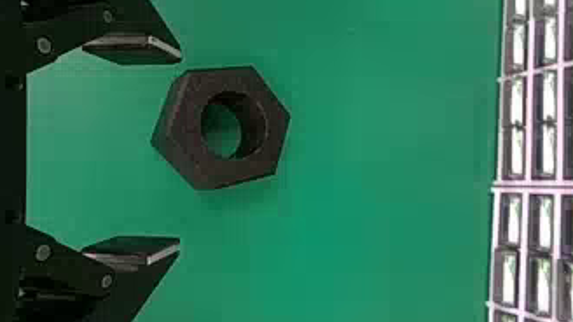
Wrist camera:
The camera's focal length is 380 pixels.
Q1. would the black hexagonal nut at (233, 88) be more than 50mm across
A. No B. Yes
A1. B

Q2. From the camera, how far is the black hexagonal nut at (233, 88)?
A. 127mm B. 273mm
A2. B

